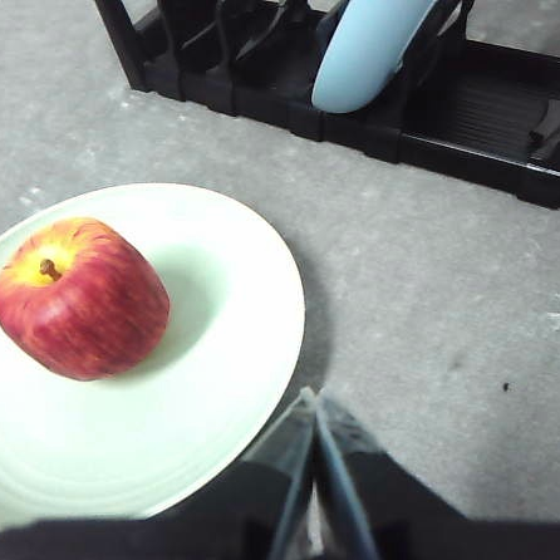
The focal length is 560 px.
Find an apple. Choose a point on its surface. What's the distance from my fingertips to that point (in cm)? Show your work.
Where the fingertips would meet: at (315, 408), depth ≈ 13.4 cm
Apple: at (78, 298), depth ≈ 23.3 cm
Forward = object depth - fingertip depth = 23.3 - 13.4 = 9.9 cm
Right of the fingertips ≈ -9.7 cm
Down from the fingertips ≈ -2.7 cm
Distance = √(forward² + right² + down²) = √(9.9² + (-9.7)² + (-2.7)²) = 14.1 cm
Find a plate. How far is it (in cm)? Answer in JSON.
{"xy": [14, 445], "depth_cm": 26.6}
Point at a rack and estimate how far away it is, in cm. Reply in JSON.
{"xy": [500, 118], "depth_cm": 36.4}
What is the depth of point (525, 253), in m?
0.308
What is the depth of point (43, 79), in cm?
44.8
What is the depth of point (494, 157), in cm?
32.3
